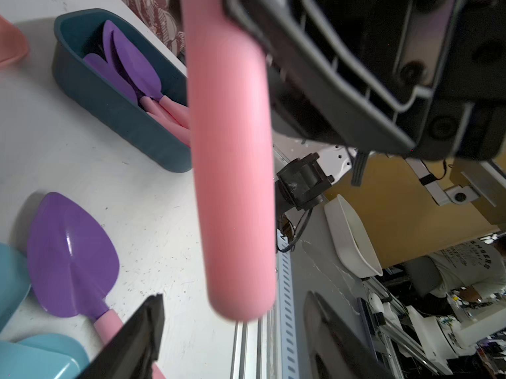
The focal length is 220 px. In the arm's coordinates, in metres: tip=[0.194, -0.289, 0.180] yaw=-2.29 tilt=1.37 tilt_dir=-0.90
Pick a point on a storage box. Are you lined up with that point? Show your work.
Storage box: pixel (113, 109)
Going straight down, the gripper lands at: (93, 366)
Error right in the picture ≈ -0.094 m, after correcting for the viewing angle (in raw pixels, the point is right of the landing spot)
Error up in the picture ≈ 0.226 m
Picture right, in the arm's axes = (cos(yaw), sin(yaw)) = (cos(-2.29), sin(-2.29)) = (-0.659, -0.752)
Picture up, in the arm's axes = (-sin(yaw), cos(yaw)) = (0.752, -0.659)
Move = error right × picture right + error up × picture up = -0.094 × (-0.659, -0.752) + 0.226 × (0.752, -0.659) = (0.232, -0.078) m
New position = tip + move = (0.194, -0.289) + (0.232, -0.078) = (0.426, -0.367) m
Length of the move = √(0.232² + (-0.078)²) = 0.245 m
Lined up (within 0.02 m)? 0.245 ≥ 0.02, so no
